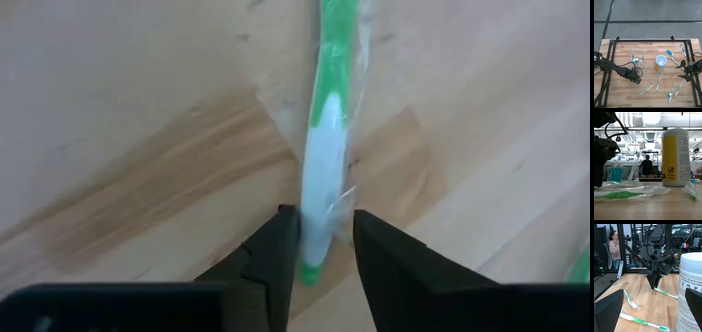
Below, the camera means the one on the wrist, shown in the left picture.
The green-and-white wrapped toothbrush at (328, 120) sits 3.7 cm from the gripper's fingertips.
